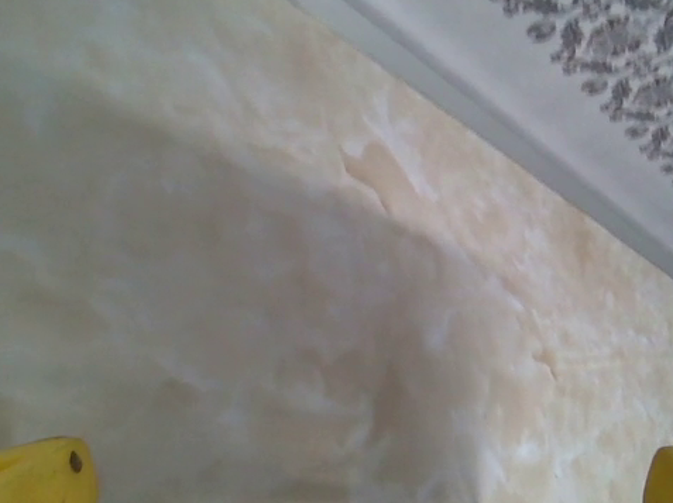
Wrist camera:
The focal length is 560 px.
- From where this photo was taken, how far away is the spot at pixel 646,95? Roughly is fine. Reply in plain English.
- From the lens, the spot at pixel 646,95 is about 32 centimeters away.
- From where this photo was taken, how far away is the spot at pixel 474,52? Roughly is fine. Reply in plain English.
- From the lens, the spot at pixel 474,52 is about 30 centimeters away.
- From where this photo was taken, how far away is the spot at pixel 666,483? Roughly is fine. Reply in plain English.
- From the lens, the spot at pixel 666,483 is about 8 centimeters away.
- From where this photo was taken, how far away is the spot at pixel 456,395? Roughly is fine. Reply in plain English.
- From the lens, the spot at pixel 456,395 is about 26 centimeters away.
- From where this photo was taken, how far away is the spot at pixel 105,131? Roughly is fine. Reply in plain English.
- From the lens, the spot at pixel 105,131 is about 18 centimeters away.
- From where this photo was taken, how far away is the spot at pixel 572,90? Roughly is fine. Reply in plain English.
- From the lens, the spot at pixel 572,90 is about 33 centimeters away.
